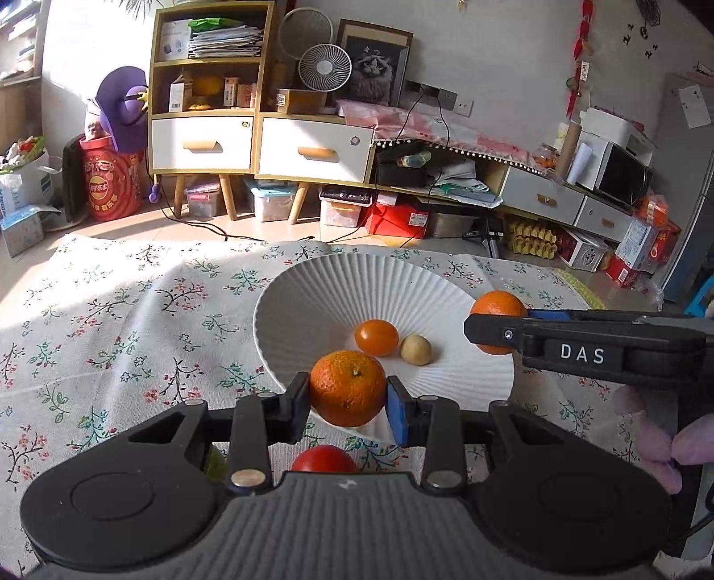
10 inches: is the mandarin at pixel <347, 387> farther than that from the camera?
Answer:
no
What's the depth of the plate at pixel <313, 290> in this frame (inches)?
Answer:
11.3 inches
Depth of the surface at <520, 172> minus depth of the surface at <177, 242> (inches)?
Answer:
27.2 inches
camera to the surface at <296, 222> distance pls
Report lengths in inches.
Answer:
46.4 inches
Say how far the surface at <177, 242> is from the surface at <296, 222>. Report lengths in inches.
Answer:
32.8 inches
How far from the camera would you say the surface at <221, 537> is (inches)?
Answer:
1.7 inches
